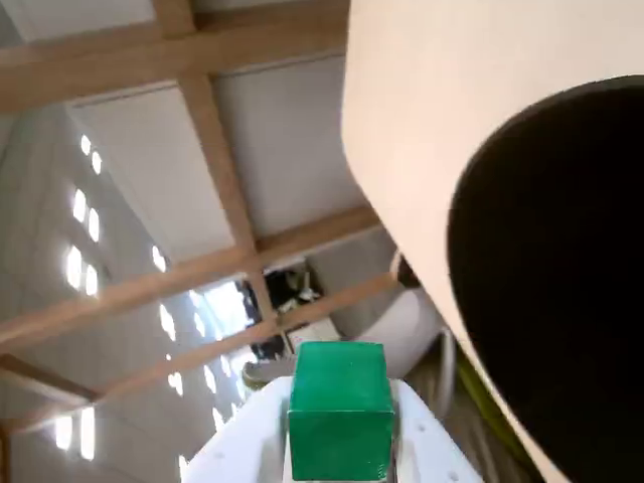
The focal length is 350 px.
**Question:** Is the spot at (514,91) nearer the camera than the black pot at (565,303), or is it the reverse? It may not be in the frame, in which case answer "missing".
**Answer:** The black pot at (565,303)

**Question:** Can you measure the spot at (547,89) to the spot at (564,451)? Roughly is fine. Write numbers in words.
**Answer:** Eighteen centimetres

